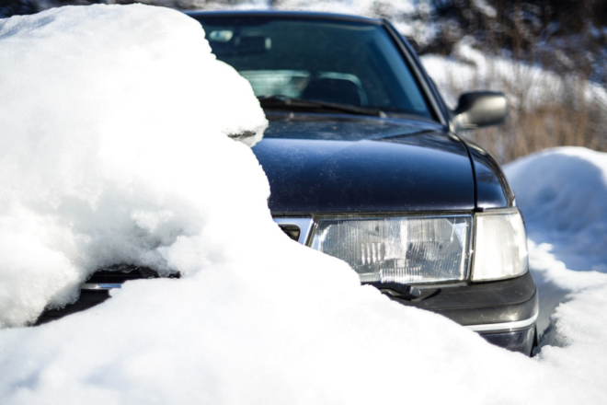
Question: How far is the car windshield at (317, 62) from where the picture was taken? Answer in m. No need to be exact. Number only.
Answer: 3.4

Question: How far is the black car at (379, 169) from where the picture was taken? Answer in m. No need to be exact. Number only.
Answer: 2.3

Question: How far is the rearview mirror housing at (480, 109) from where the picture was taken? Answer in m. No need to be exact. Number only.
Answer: 3.3

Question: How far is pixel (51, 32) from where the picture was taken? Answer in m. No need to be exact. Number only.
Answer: 2.4

